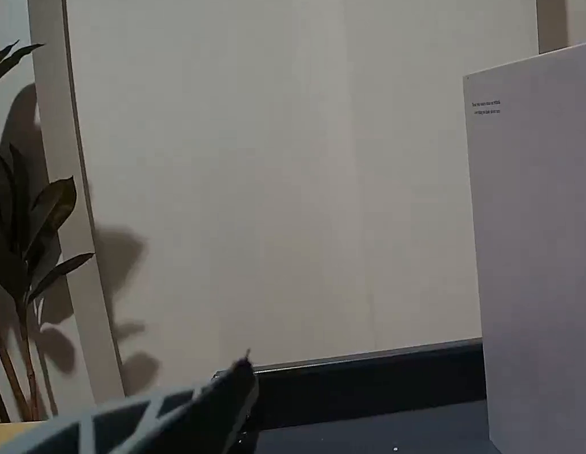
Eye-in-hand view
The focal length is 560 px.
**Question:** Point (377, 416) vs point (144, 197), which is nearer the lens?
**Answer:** Point (377, 416)

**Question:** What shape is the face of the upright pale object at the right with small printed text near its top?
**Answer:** The visible part looks like a flat rectangle with straight edges.

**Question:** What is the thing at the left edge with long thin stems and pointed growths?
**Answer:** It is a leafy plant.

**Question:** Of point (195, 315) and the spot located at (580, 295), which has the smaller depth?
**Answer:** The spot located at (580, 295)

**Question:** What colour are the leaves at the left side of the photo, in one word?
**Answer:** Green

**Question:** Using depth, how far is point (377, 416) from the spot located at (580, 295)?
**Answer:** 0.27 m

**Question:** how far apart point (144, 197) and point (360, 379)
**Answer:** 1.39 m

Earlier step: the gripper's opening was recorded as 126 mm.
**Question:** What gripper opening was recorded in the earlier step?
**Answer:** 126 mm

